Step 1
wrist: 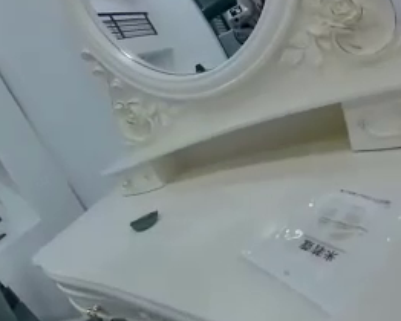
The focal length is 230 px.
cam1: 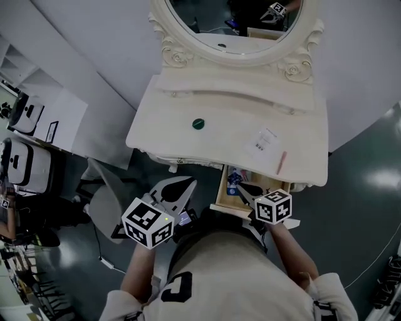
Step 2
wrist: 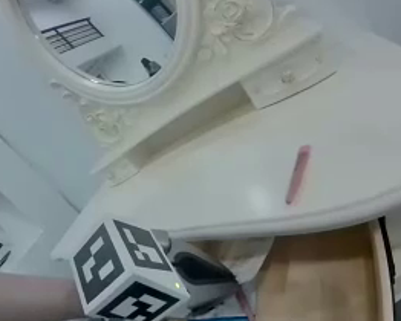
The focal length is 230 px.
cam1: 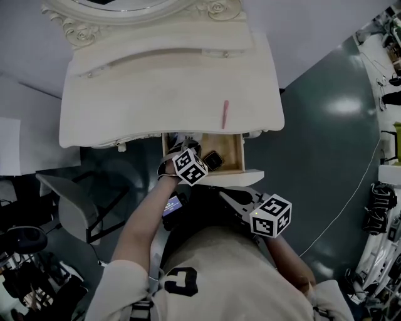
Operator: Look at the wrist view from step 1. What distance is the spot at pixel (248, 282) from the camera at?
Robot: It's about 207 millimeters away.
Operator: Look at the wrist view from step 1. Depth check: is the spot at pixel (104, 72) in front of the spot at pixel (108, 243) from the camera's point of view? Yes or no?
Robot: No
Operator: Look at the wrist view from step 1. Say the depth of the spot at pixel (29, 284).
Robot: The camera is 792 millimeters from the spot at pixel (29, 284).
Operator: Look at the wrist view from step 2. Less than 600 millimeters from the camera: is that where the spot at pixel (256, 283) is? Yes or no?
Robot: Yes
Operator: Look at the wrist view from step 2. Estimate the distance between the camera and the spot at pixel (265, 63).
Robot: Roughly 448 millimeters from the viewpoint.
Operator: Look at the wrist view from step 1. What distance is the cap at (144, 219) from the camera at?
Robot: I'd estimate 399 millimeters.
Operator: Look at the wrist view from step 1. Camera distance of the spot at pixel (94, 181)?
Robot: Depth: 976 millimeters.
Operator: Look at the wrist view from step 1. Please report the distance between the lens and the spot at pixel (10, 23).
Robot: It's 722 millimeters away.
